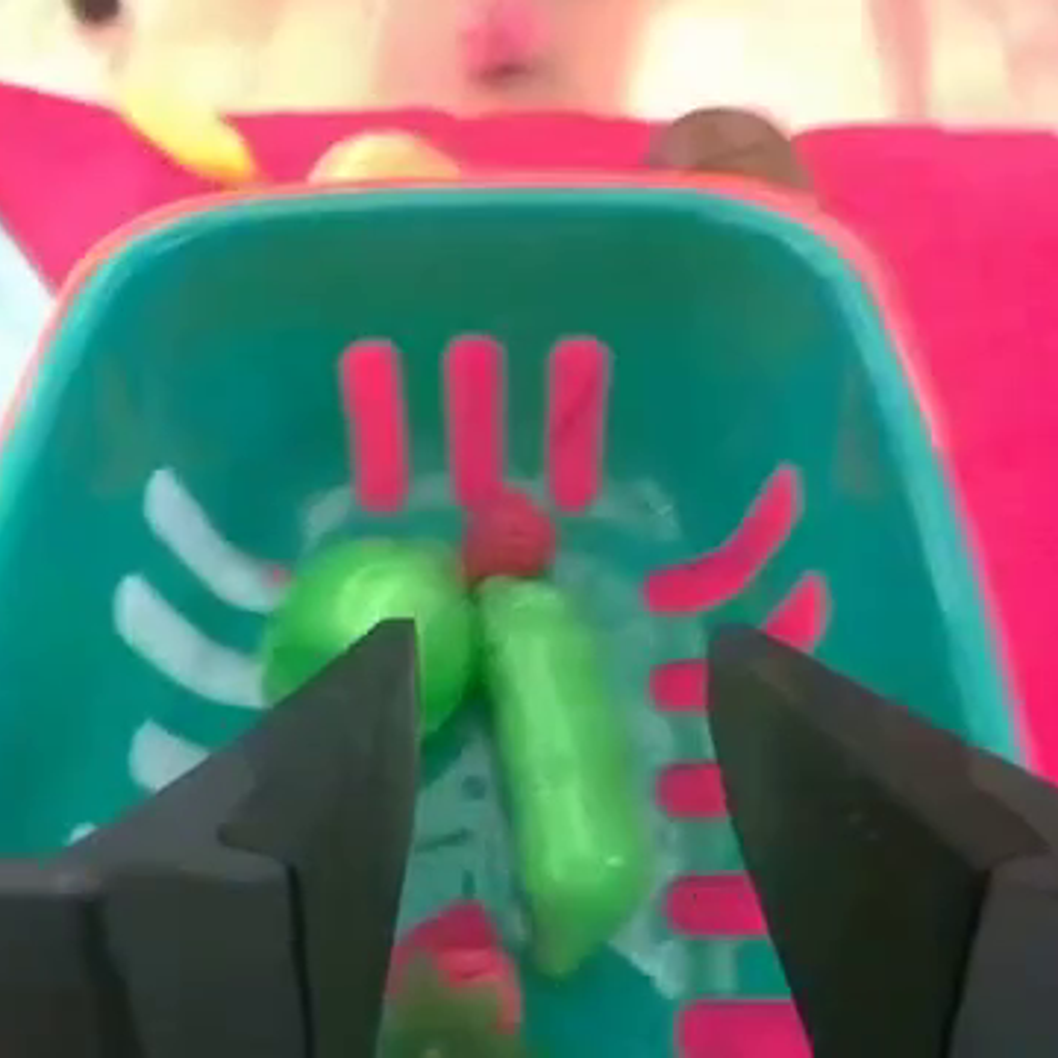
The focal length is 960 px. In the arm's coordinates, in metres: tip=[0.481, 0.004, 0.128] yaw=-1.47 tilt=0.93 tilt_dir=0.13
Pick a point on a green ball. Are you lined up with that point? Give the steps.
Green ball: pixel (365, 583)
Spot straight below the gripper: (526, 893)
Gap right in the image ~ -0.034 m
Gap up in the image ~ 0.060 m
Image right, in the arm's axes = (cos(yaw), sin(yaw)) = (cos(-1.47), sin(-1.47)) = (0.101, -0.995)
Image up, in the arm's axes = (-sin(yaw), cos(yaw)) = (0.995, 0.101)
Move = gap right * image right + gap up * image up = -0.034 * (0.101, -0.995) + 0.060 * (0.995, 0.101) = (0.056, 0.040) m
Target = tip + move = (0.481, 0.004) + (0.056, 0.040) = (0.537, 0.044) m
Length of the move = sqrt(0.056**2 + 0.040**2) = 0.069 m
Lined up (within 0.02 m)? 0.069 >= 0.02, so no
